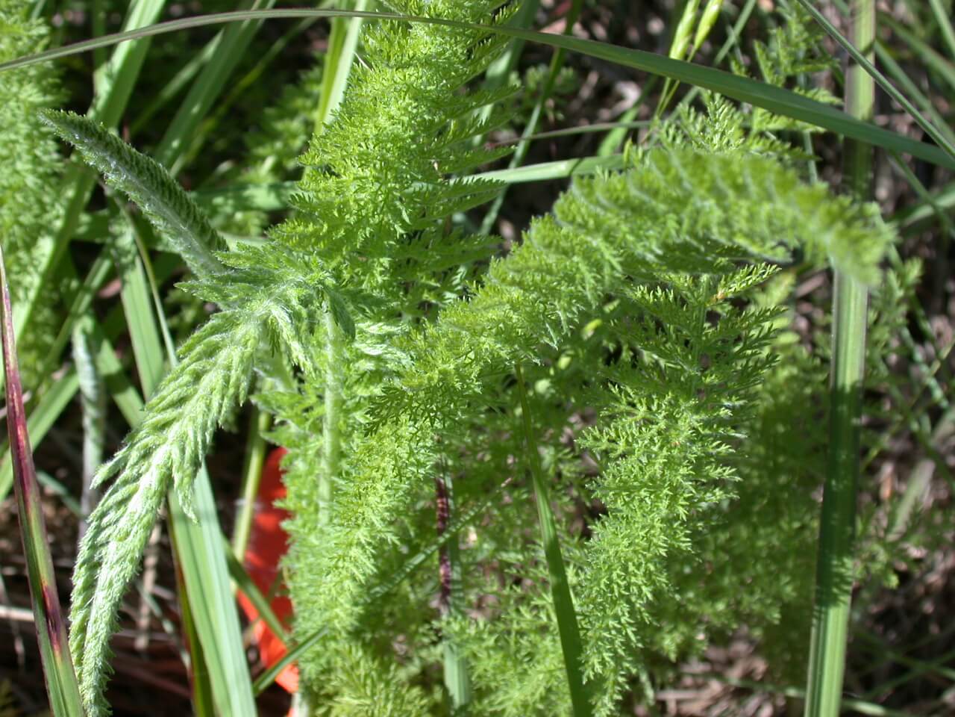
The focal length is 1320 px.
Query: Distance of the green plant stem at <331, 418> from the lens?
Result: Approx. 9.6 in
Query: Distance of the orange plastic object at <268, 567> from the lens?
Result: Approx. 12.8 in
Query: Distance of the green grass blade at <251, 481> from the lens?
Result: Approx. 12.6 in
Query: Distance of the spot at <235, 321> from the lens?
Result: Approx. 8.3 in
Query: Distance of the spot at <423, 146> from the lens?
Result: Approx. 8.9 in
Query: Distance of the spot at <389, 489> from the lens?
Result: Approx. 9.3 in
